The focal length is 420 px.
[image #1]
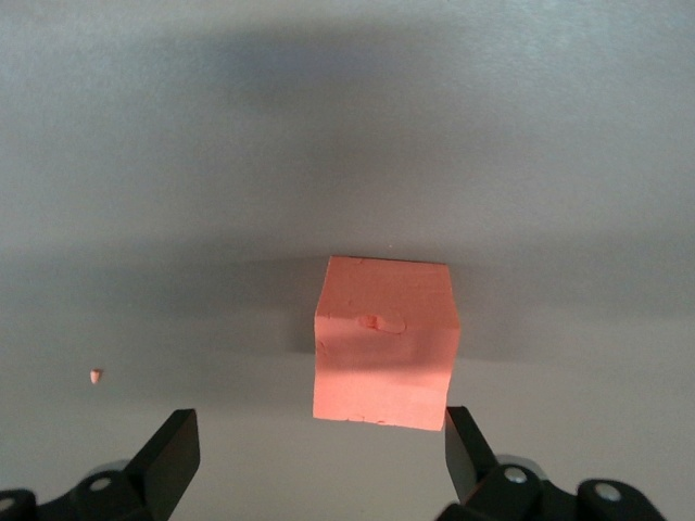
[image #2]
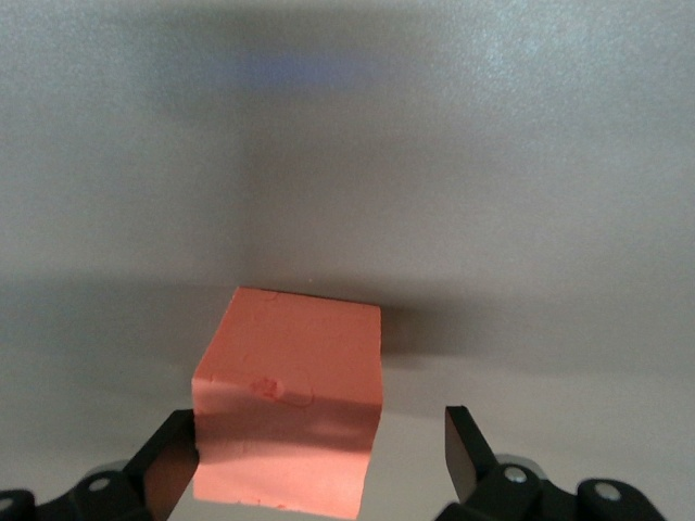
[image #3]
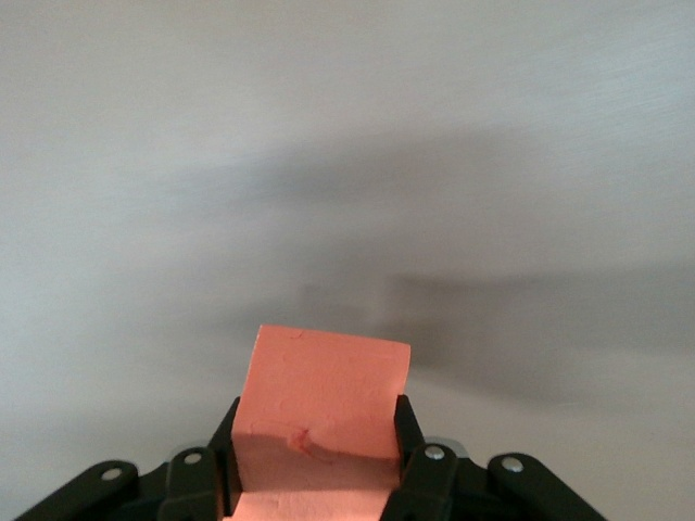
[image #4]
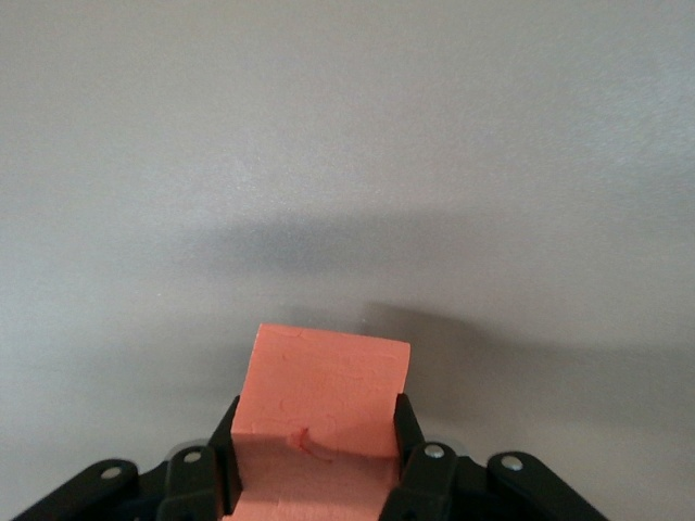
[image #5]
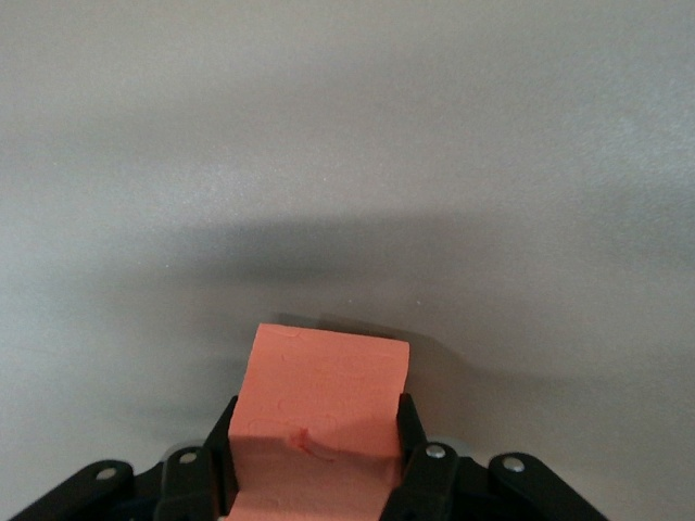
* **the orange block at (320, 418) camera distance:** 14.0 centimetres
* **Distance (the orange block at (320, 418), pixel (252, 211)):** 10.8 centimetres
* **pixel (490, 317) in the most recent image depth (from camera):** 17.3 centimetres
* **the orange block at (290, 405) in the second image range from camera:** 13.4 centimetres
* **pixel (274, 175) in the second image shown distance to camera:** 16.3 centimetres
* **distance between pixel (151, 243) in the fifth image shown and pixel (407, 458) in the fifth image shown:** 17.8 centimetres
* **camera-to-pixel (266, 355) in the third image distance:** 16.1 centimetres
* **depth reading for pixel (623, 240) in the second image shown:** 16.4 centimetres
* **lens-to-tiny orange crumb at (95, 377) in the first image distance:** 30.8 centimetres
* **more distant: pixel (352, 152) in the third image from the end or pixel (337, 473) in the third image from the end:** pixel (352, 152) in the third image from the end
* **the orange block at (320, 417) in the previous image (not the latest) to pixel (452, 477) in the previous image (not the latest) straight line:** 5.0 centimetres
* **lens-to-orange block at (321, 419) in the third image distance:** 14.4 centimetres
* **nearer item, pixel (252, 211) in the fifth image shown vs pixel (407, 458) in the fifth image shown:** pixel (407, 458) in the fifth image shown
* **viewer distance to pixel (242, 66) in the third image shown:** 22.4 centimetres
